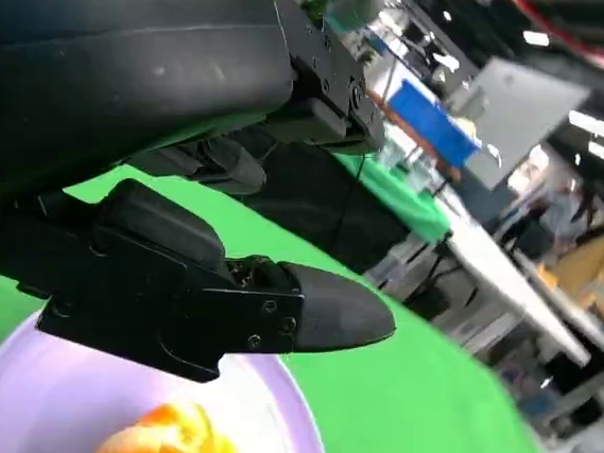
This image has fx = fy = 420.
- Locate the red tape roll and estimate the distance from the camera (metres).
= Not visible.
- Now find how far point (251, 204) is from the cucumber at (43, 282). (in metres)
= Can't see any cucumber.
- Give a pixel on the plate, and its distance along the optical axis in metres.
= (51, 407), 0.204 meters
- camera to point (410, 177) distance pls
(in metres)
= 0.977
